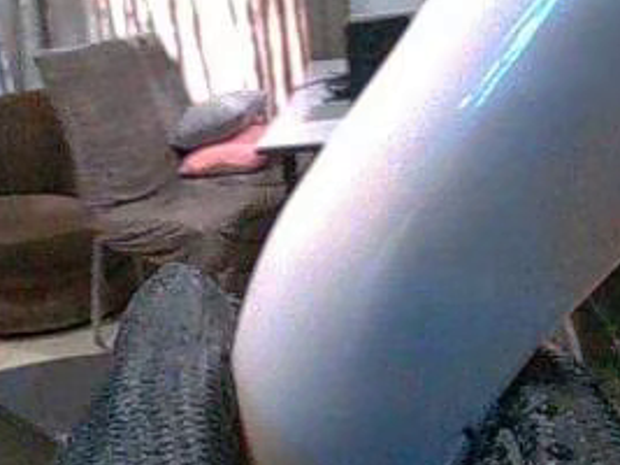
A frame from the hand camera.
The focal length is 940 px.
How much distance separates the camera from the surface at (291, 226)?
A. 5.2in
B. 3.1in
B. 3.1in
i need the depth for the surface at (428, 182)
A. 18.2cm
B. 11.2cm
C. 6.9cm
C. 6.9cm
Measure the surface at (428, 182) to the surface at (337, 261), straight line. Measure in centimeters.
0.9cm
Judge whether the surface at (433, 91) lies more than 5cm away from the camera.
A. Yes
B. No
A. Yes
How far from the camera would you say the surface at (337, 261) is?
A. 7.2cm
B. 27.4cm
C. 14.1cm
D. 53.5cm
A. 7.2cm
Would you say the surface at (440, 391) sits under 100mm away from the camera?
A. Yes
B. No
A. Yes
